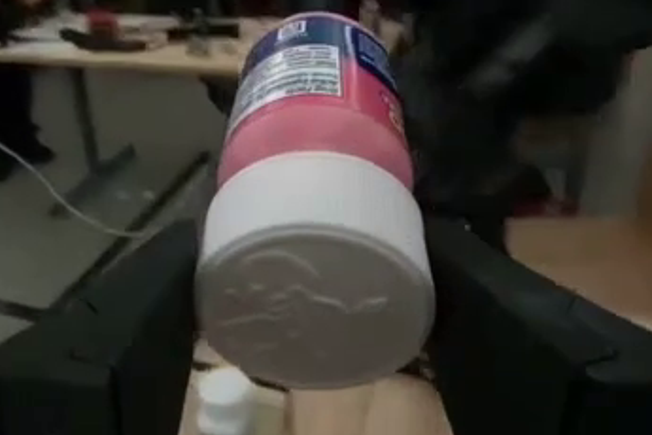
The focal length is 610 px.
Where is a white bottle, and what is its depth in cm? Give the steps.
Location: (225, 386)
Opposite edges: (197, 424), (254, 424)
Size in the image = 254 - 197 = 57 px
Actual size: about 4.4 cm
Distance = focal length * actual size / size in the image = 610 * 4.4 / 57 = 47.1 cm
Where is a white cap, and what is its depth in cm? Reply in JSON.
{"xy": [314, 284], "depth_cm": 9.1}
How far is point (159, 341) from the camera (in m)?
0.076
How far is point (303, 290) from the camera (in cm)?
9.1
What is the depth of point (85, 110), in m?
3.110
